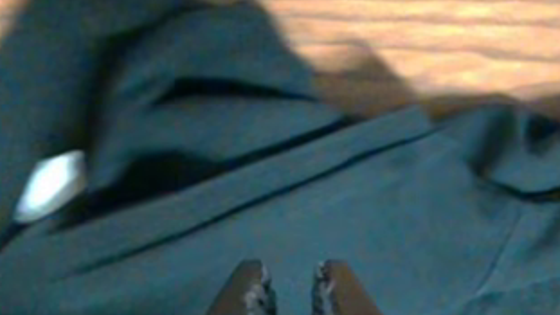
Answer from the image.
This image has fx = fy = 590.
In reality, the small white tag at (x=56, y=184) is 1.7 centimetres wide.
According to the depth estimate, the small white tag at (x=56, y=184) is 22.8 centimetres from the camera.
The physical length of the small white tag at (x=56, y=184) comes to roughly 3.2 centimetres.
